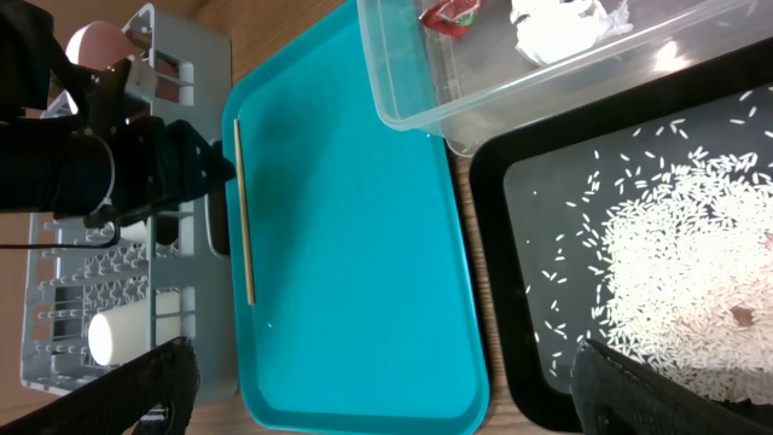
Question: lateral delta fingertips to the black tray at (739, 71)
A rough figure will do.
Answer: right by 19 centimeters

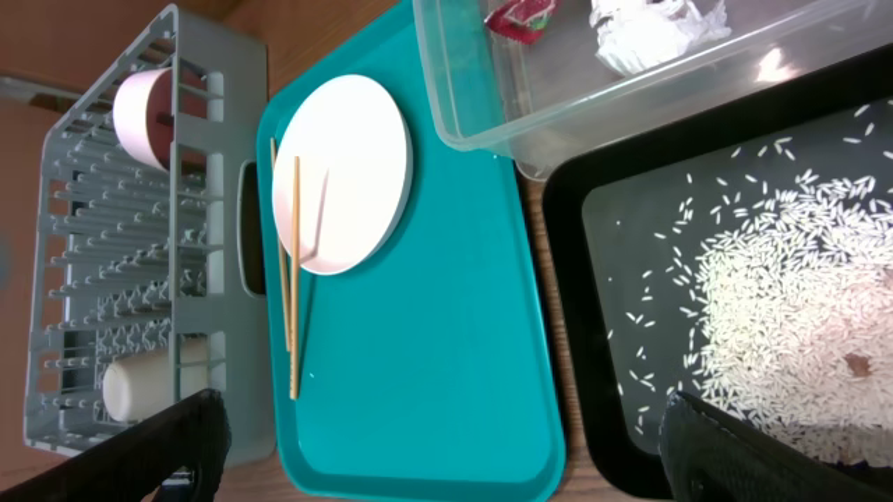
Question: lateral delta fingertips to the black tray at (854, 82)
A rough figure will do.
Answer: right by 19 centimeters

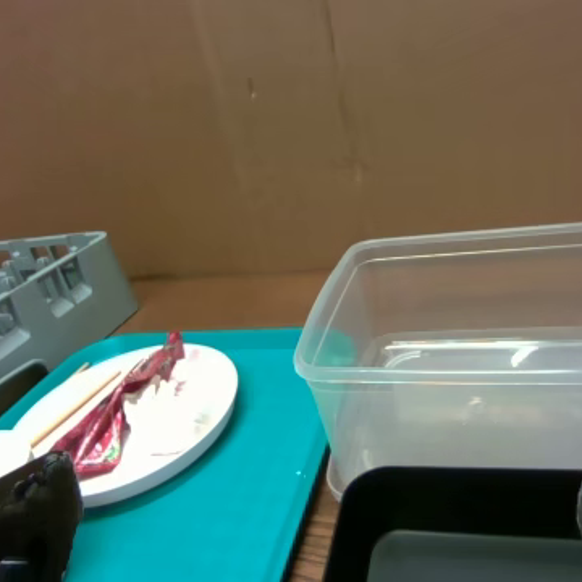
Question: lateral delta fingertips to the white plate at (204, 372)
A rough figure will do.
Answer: left by 11 centimeters

